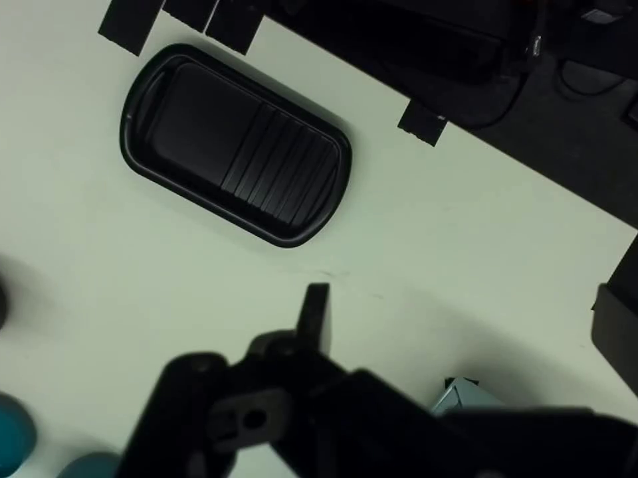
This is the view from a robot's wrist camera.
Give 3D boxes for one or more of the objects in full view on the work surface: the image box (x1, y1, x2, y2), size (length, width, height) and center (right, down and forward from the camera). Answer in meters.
1. black rectangular tray: [120, 44, 352, 248], [0.257, 0.156, 0.021], [-0.093, -0.104, 0.579] m

